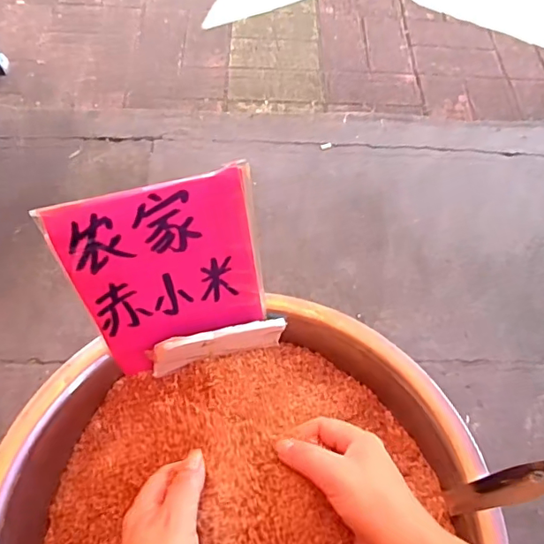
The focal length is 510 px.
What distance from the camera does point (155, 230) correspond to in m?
0.37

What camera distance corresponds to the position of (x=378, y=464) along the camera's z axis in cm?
35.2

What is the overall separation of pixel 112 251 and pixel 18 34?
1.54 m

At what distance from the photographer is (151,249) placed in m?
0.38

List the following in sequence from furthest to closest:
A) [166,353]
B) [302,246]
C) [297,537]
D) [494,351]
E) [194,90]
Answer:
[194,90] → [302,246] → [494,351] → [166,353] → [297,537]

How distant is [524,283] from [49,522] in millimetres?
933

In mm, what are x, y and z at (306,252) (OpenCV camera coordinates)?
(69, -40, 1036)

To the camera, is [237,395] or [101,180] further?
[101,180]

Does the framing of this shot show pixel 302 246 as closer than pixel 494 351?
No

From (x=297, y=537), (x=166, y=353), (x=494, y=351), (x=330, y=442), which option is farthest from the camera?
(x=494, y=351)

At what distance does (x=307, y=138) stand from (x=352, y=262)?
366 millimetres

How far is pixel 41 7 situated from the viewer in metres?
1.63

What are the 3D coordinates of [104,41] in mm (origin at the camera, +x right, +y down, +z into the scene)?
(-514, -709, 1565)

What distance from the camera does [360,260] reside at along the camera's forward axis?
1.02 m

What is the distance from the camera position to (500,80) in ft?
5.15

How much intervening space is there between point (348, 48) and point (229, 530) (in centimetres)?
157.9

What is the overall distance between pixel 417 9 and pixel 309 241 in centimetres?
118.4

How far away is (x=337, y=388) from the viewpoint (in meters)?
0.50

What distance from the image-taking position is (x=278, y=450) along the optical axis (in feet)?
1.24

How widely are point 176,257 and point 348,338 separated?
189mm

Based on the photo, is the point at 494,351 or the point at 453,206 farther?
the point at 453,206

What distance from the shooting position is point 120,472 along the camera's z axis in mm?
441

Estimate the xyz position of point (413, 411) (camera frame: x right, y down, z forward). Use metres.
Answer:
(0.131, 0.129, 0.473)
